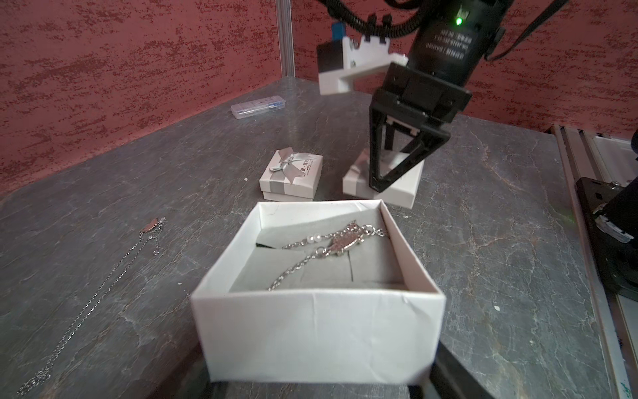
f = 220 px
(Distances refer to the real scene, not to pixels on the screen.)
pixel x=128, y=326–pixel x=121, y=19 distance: 48.3cm
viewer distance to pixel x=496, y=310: 21.6cm
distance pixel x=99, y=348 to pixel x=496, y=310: 36.3cm
